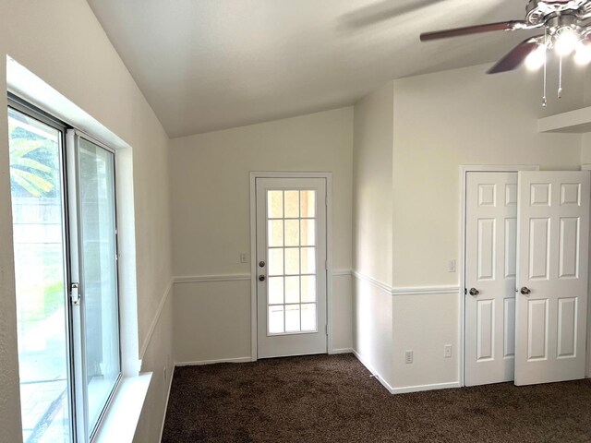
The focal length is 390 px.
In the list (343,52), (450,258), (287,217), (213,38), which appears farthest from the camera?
(287,217)

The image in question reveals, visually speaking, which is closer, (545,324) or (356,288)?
(545,324)

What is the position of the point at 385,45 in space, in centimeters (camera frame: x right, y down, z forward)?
(55, -108, 238)

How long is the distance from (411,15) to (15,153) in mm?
1877

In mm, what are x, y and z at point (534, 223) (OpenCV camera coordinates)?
(2109, 20, 3439)

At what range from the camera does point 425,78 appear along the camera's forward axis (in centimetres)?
333

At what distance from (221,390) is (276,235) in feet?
5.23

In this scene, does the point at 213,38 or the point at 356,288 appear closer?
the point at 213,38

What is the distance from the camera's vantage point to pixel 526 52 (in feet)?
6.09

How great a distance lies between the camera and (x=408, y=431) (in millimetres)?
2814

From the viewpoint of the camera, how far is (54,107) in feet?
3.82

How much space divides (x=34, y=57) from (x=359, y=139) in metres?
3.47

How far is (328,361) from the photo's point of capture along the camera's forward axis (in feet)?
13.5

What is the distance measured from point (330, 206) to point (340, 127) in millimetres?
856

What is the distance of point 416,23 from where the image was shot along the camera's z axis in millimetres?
2125

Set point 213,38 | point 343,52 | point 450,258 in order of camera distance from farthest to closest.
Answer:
point 450,258, point 343,52, point 213,38

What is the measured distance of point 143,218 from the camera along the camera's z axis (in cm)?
233

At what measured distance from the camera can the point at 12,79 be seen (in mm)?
893

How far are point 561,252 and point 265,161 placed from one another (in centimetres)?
292

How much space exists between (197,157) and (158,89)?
5.78ft

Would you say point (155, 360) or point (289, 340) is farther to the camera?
point (289, 340)

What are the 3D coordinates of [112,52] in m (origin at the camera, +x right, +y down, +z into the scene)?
(-0.74, -0.68, 1.56)

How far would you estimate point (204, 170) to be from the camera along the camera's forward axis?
3.96 m
